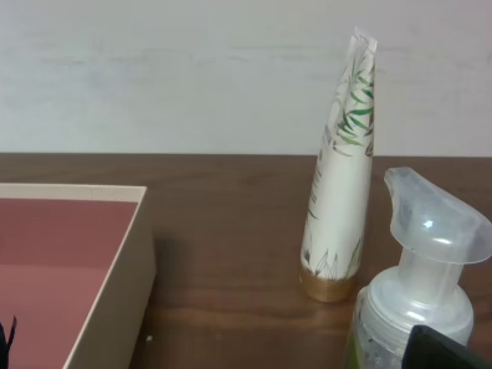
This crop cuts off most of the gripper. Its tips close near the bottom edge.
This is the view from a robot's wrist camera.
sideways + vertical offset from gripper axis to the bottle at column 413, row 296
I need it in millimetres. 84 to the right / 28 down
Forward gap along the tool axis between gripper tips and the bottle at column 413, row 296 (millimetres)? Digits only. 60
